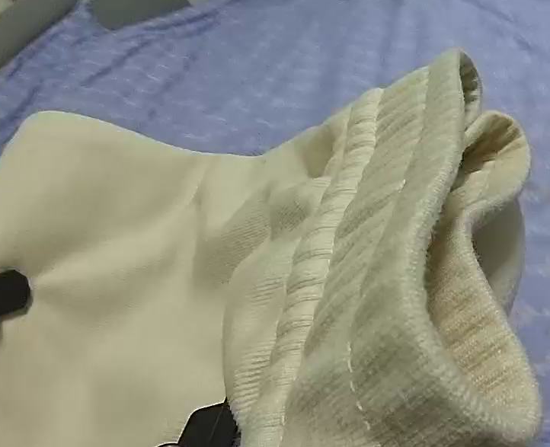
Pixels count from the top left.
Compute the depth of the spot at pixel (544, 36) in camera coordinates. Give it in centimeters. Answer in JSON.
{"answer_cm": 67.0}
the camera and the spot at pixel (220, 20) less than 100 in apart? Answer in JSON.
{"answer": true}
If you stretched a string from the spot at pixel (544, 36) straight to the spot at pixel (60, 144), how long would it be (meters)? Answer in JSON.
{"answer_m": 0.777}
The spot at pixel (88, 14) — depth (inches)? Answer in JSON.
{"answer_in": 53.5}
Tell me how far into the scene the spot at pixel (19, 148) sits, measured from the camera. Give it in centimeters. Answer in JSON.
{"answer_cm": 22.9}
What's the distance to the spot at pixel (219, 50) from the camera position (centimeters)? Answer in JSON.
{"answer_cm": 115.0}
